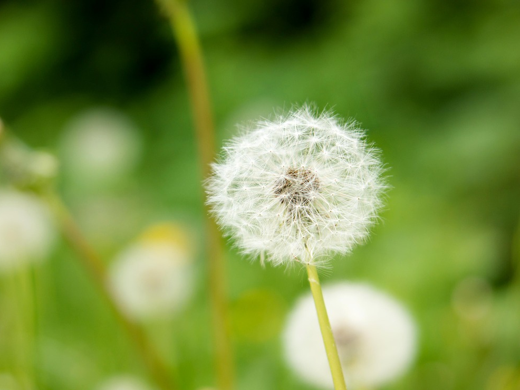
viewer distance to the white fuzzy sphere at (298,188): 0.251m
the spot at pixel (261,159) z distance from camera: 0.264m
deeper object, the dandelion stem at (124,321) vs the seed head center at (296,188): The dandelion stem
distance the dandelion stem at (124,321) to the seed head center at (296,188): 0.119m
distance from camera to the spot at pixel (360,174): 0.256m
the spot at pixel (295,342) distance to camera: 0.363m
